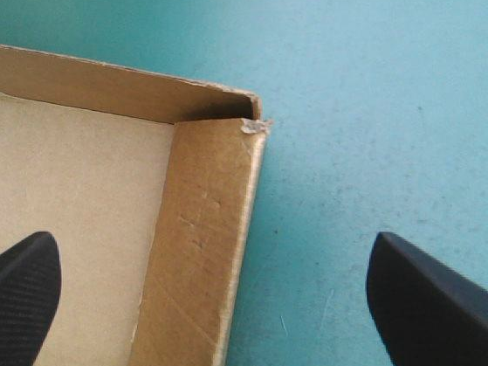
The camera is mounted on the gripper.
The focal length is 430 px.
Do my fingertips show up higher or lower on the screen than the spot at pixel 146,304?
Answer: Higher.
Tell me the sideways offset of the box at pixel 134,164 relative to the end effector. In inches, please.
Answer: Left by 2.0 inches.
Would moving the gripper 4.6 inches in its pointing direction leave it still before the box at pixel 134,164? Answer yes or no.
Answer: Yes.
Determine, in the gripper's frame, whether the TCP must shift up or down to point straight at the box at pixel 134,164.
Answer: Down.
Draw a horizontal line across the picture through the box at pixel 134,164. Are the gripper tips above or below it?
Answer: Below.
